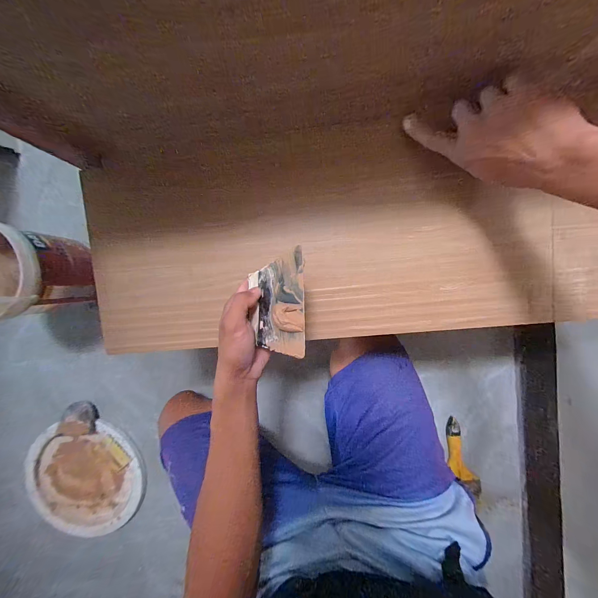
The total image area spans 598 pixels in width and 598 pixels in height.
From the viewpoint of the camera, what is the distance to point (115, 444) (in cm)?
65.0

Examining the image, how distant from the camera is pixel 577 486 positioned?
50.1 cm

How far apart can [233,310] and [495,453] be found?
72.7 centimetres

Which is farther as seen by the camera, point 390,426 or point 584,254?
point 390,426

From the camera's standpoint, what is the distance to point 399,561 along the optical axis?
13.89 inches

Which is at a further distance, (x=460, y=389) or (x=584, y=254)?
(x=460, y=389)

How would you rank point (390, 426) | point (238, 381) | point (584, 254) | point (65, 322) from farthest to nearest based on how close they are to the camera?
point (65, 322), point (390, 426), point (584, 254), point (238, 381)

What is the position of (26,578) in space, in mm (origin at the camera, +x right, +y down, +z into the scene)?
(-710, 729, 693)

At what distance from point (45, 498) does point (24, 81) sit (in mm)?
914

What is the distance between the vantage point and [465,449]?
63.1 centimetres

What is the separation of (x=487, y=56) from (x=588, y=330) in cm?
46.1

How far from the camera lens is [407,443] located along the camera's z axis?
0.417 metres

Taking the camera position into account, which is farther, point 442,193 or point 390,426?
point 390,426

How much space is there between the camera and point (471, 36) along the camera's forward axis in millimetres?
262

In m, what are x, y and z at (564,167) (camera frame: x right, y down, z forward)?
(0.224, -0.111, 0.224)

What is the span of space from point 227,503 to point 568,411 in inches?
24.95

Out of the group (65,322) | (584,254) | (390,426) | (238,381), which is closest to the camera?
(238,381)

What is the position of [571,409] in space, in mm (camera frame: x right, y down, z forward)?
(517, 210, 505)

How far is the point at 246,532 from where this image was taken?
299mm

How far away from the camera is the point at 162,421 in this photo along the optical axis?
547mm

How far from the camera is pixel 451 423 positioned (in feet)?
2.037

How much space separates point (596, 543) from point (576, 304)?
1.586 ft

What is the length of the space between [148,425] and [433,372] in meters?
0.708
